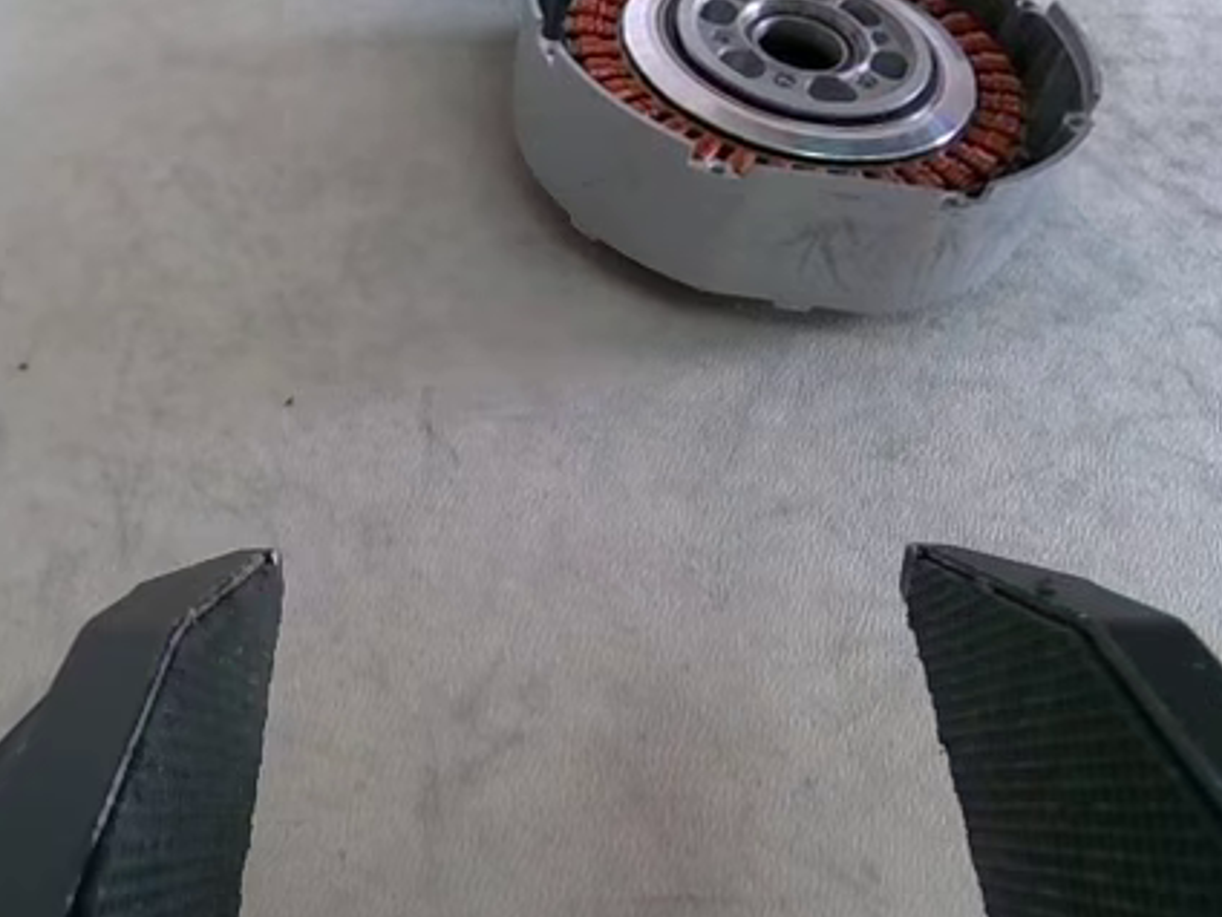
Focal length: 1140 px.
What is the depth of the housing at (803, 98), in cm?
16.6
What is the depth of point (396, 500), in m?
0.14
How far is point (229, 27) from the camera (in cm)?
20.1
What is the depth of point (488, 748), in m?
0.12
